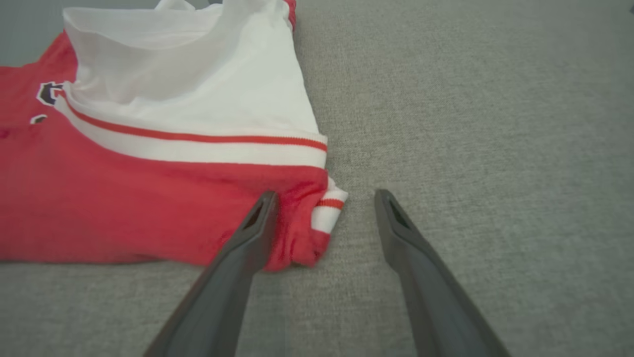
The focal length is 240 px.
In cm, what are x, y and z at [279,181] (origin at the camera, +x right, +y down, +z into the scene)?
(-1.7, 0.2, 11.1)

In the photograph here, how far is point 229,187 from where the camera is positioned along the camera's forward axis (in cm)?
11.5

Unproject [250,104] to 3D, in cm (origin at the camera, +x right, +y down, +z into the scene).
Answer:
(-3.8, -4.2, 14.1)

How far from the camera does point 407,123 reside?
0.412ft

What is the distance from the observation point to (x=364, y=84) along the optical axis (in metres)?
0.146

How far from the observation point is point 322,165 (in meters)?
0.114

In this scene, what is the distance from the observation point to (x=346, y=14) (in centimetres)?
20.6

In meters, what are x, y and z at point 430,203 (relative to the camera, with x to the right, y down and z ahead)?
(0.047, 0.011, 0.101)

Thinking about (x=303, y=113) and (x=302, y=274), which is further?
(x=303, y=113)

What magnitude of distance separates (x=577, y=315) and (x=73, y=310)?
7.35 inches

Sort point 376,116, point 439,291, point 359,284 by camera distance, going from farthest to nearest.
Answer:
point 376,116 > point 359,284 > point 439,291

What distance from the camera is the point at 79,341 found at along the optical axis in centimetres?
8.8

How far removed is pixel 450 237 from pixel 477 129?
0.060 m

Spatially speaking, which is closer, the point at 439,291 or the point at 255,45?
the point at 439,291

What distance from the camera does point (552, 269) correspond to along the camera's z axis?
83mm

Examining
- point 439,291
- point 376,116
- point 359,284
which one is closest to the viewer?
point 439,291

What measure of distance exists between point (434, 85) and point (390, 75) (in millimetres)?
26

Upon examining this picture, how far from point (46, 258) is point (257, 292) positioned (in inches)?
4.07

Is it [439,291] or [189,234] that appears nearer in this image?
[439,291]

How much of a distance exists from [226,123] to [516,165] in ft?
0.473

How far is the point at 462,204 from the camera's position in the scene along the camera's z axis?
0.099m

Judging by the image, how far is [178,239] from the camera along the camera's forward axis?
103 mm
